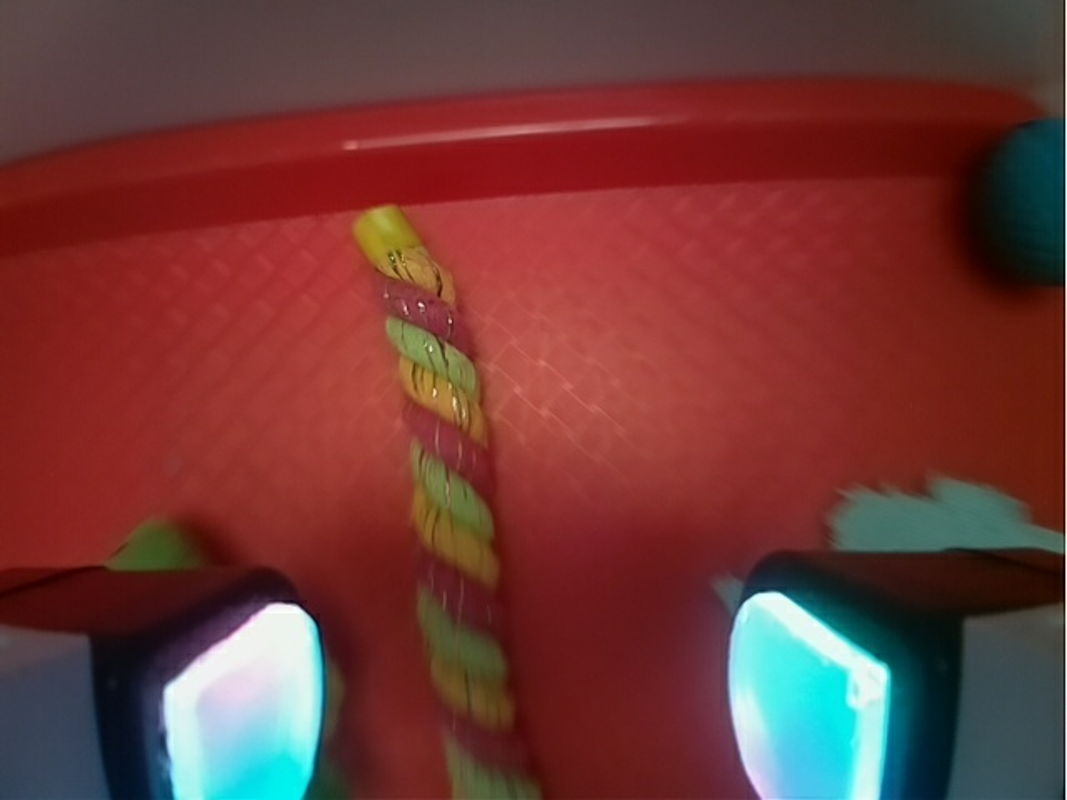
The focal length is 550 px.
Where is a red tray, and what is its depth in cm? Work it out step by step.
Location: (739, 317)
Edges: (531, 97), (531, 737)
Size in pixels = 737 - 97 = 640 px
Actual size ~ 15.3 cm
Distance from the camera = focal length * actual size / size in pixels = 550 * 15.3 / 640 = 13.1 cm
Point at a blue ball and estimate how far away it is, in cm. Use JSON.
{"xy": [1021, 187], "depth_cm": 11.4}
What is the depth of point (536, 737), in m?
0.131
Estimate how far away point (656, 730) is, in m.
0.131
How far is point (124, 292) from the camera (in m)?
0.136
